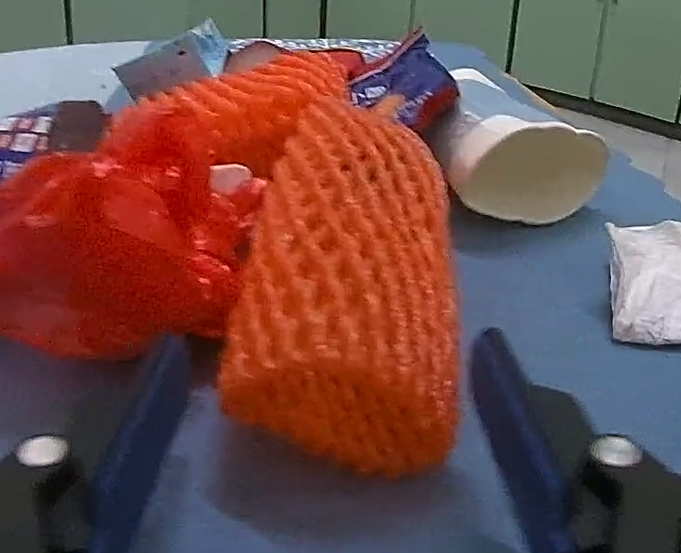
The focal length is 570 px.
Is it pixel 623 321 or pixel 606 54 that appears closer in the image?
pixel 623 321

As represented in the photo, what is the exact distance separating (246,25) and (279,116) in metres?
2.200

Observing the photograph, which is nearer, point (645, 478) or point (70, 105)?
point (645, 478)

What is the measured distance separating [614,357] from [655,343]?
0.062 ft

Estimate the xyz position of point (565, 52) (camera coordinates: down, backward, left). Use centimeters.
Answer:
(-87.9, -205.5, -91.4)

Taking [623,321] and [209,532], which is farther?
[623,321]

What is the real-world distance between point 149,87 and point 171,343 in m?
0.217

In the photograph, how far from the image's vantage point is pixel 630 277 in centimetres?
18.7

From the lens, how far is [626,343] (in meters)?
0.177

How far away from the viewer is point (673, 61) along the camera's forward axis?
5.965 feet

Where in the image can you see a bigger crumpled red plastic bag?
[90, 253]

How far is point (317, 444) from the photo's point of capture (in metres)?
0.126

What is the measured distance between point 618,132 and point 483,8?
0.768m

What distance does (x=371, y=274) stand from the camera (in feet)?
0.425

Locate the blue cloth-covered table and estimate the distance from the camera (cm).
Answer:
(512, 298), 19.8 cm

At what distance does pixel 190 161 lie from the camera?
16.2 centimetres

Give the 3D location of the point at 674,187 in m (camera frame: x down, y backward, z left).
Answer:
(-0.248, -1.560, -1.045)

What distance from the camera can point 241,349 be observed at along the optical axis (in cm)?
11.9

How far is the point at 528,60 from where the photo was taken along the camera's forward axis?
7.086 feet

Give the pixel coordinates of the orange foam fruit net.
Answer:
[347,279]
